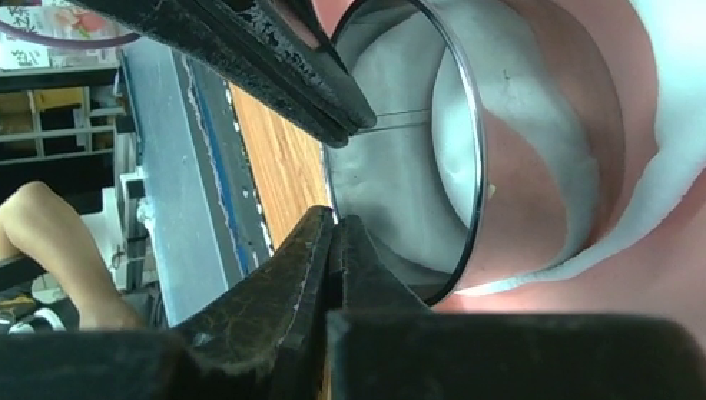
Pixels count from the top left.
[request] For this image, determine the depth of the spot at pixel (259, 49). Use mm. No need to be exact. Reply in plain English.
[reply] That's 120 millimeters.
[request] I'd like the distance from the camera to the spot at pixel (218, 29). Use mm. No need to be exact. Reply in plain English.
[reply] Roughly 114 millimeters from the viewpoint.
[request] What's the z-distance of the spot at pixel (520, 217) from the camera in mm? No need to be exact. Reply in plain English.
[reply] 112 millimeters.
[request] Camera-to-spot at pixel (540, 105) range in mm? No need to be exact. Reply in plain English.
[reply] Depth: 111 millimeters.
